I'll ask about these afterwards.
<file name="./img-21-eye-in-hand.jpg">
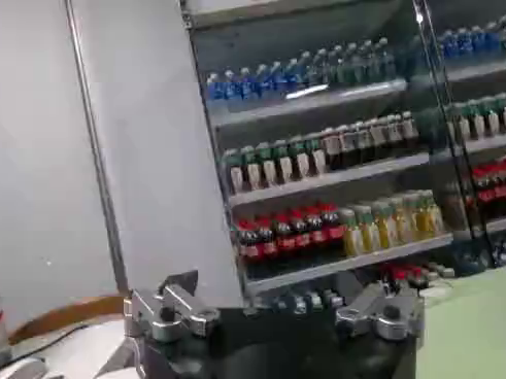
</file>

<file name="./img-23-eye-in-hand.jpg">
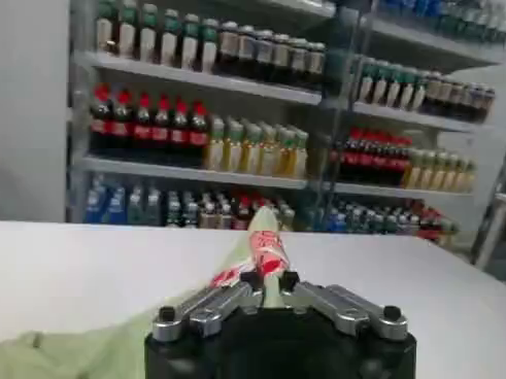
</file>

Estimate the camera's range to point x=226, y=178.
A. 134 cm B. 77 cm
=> A
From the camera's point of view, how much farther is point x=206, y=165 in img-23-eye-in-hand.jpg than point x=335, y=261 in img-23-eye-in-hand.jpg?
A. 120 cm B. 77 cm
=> B
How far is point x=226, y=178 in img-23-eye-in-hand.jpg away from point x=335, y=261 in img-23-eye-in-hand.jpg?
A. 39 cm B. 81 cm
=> B
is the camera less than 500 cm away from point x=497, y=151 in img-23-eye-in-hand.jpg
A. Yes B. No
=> A
